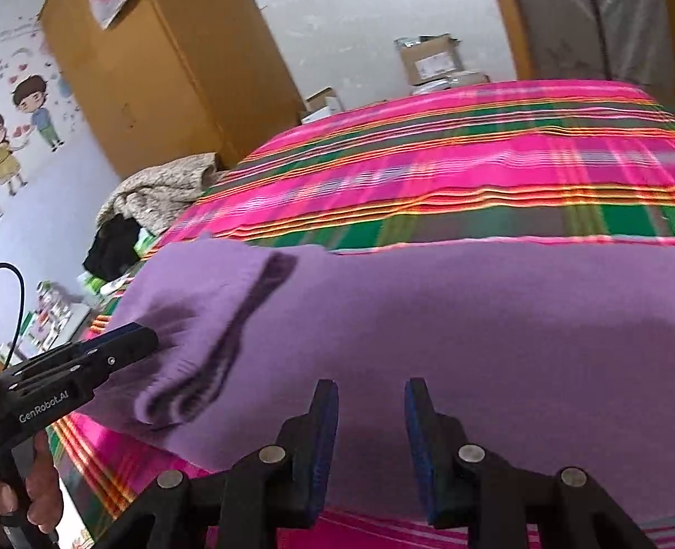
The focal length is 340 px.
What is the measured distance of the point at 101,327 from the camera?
0.387m

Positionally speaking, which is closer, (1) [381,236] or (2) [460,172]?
(1) [381,236]

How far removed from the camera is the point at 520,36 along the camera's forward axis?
2.939 ft

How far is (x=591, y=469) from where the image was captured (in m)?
0.081

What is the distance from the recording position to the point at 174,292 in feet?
0.832

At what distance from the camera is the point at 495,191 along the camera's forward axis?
0.238m

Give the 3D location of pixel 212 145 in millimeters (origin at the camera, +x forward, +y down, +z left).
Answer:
(1119, -469, 460)

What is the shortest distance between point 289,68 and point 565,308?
1.617m

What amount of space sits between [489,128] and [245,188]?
0.355 metres

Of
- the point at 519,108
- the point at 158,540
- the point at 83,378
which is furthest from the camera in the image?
the point at 519,108

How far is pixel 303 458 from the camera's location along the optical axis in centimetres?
7.6

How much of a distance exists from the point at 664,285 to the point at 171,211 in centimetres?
108.3

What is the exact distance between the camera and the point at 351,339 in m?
0.176

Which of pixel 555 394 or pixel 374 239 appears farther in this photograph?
pixel 374 239

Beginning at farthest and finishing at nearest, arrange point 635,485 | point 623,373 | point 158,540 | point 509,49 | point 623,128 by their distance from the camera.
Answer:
point 509,49, point 623,128, point 623,373, point 635,485, point 158,540

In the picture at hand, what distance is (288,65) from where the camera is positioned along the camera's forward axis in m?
1.364

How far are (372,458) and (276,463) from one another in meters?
0.069

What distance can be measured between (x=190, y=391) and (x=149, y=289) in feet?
0.469

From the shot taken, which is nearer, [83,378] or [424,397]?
[424,397]

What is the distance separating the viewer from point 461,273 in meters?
0.175

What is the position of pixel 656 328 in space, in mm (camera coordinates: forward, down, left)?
(101, 21, -143)

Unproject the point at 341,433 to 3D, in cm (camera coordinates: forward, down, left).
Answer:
(14.0, 7.0, -0.1)

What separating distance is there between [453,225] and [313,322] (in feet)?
0.387
